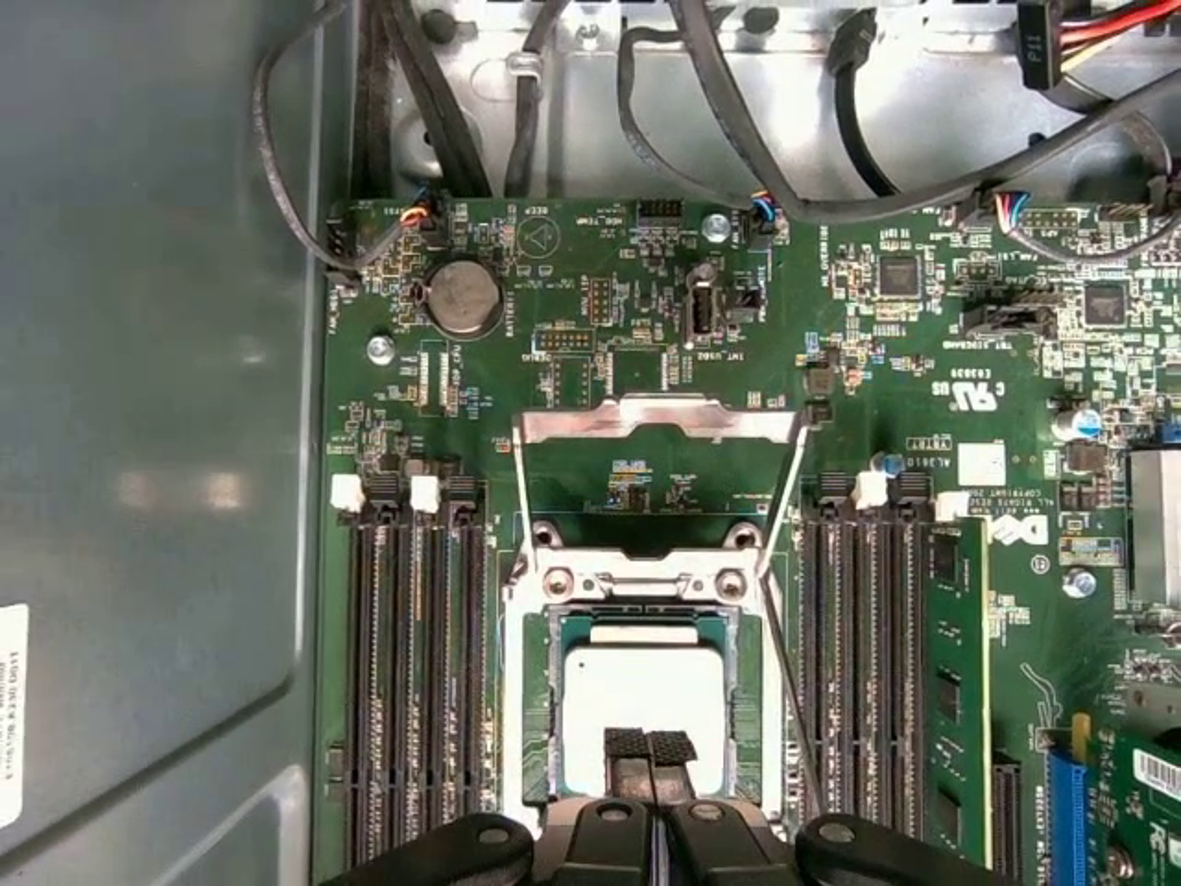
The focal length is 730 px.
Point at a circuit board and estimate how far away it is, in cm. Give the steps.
Position in the image: (973, 383)
Endpoints: (322, 537), (1130, 544)
Size in pixels = √((1130 − 322)² + (544 − 537)²) = 808 px
True size ≈ 22.5 cm
Distance = focal length × true size ÷ size in pixels = 730 × 22.5 ÷ 808 = 20.3 cm
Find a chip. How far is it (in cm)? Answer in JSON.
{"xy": [1104, 299], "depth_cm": 20.3}
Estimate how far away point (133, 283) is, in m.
0.126
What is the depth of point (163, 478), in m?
0.136
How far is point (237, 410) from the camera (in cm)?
16.3
